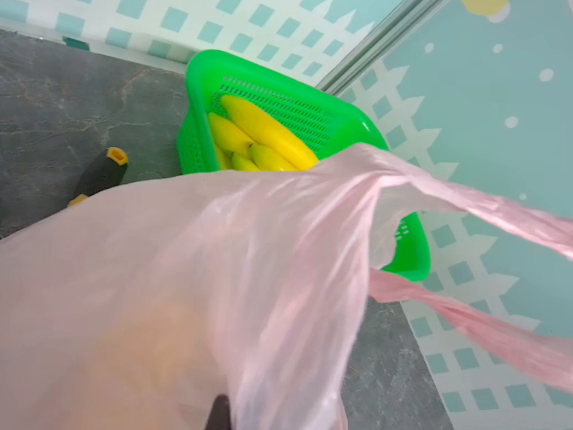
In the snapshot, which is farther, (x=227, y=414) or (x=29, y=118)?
(x=29, y=118)

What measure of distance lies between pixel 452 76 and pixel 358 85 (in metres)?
0.170

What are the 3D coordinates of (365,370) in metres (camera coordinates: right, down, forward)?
(0.103, 0.198, 0.514)

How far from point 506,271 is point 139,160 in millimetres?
551

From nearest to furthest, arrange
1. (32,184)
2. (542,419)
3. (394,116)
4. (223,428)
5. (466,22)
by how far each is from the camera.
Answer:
1. (223,428)
2. (32,184)
3. (542,419)
4. (466,22)
5. (394,116)

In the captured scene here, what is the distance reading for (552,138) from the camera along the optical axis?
0.568 metres

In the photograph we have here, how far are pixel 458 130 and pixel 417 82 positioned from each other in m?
0.108

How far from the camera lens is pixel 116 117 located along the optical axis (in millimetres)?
394

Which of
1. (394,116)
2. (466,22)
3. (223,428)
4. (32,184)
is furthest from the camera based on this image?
(394,116)

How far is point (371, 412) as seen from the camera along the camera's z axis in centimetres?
48.6

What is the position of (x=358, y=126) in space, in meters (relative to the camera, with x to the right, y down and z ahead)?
(0.110, -0.132, 0.616)

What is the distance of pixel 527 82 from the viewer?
1.917 feet

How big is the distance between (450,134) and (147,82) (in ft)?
1.587

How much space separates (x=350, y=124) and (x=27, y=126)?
0.456 meters

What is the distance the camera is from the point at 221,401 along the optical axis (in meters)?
0.087

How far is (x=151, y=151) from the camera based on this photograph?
1.345 ft

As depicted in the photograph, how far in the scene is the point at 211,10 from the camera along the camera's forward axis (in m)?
0.497

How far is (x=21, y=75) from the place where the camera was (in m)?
0.332

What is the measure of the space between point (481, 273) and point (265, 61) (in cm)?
47.6

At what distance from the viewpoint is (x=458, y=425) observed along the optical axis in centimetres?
65.2

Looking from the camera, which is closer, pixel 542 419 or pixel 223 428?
pixel 223 428

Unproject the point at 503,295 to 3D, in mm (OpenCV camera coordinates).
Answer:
(322, 115, 607)

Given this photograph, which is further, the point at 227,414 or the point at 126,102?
the point at 126,102
